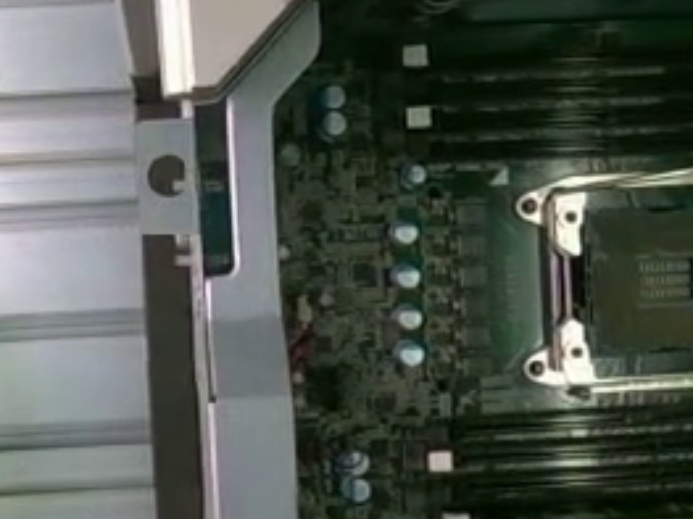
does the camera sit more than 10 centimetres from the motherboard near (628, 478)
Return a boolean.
true
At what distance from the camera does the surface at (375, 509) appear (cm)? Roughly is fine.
approx. 36 centimetres
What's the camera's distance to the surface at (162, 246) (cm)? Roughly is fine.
approx. 35 centimetres
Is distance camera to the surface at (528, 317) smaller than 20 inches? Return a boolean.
true
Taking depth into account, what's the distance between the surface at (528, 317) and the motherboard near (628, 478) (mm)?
approx. 66 millimetres
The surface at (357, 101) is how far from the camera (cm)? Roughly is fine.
approx. 36 centimetres
